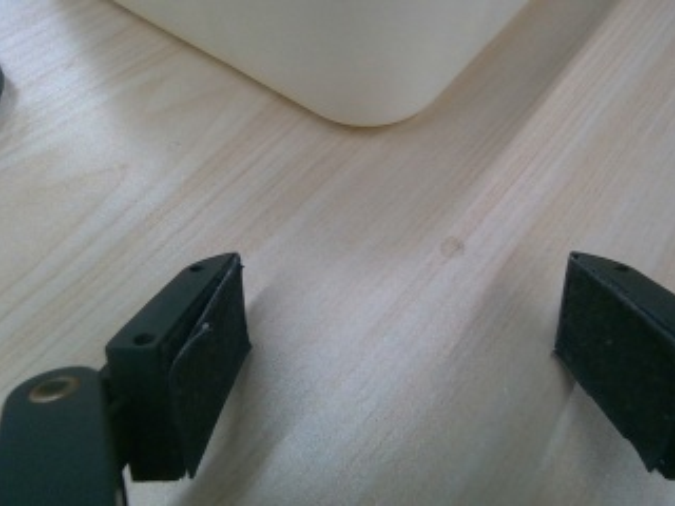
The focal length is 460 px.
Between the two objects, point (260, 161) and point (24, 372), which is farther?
point (260, 161)

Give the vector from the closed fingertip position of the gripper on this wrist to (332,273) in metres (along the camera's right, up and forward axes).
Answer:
(-0.016, 0.003, 0.000)

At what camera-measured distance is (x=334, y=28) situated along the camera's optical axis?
10.8 cm

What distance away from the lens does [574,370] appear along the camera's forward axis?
3.68 inches

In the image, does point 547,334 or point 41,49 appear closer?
point 547,334

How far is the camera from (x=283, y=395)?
0.098m

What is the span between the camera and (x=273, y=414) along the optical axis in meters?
0.097

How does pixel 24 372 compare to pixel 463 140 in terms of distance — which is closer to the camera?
pixel 24 372

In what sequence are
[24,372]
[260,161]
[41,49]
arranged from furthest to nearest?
[41,49]
[260,161]
[24,372]

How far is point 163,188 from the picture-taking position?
0.128m

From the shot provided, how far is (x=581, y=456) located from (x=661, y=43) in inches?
5.81

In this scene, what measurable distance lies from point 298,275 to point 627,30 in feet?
0.491

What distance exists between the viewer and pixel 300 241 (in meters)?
0.118

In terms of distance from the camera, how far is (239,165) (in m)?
0.131

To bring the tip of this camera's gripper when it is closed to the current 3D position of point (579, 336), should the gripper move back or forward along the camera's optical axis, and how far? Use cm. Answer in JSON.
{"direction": "back", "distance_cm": 3.1}

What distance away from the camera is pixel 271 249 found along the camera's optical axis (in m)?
0.117

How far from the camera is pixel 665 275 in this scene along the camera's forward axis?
0.110 meters

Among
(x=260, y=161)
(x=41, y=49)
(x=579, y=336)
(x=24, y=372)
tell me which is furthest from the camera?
(x=41, y=49)

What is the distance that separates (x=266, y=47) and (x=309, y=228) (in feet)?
0.175

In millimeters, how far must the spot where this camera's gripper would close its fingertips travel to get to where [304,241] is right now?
26

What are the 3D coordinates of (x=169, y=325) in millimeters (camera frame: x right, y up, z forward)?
(-23, -10, 65)

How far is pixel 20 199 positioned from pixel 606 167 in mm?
164

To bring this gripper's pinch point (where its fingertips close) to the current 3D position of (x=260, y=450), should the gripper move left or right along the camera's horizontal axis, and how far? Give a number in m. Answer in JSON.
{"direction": "left", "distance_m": 0.030}

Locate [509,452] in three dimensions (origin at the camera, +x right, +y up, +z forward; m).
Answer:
(0.035, -0.041, 0.091)

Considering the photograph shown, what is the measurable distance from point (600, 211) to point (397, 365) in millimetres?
71

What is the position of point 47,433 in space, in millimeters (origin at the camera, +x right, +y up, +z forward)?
(-33, -21, 53)
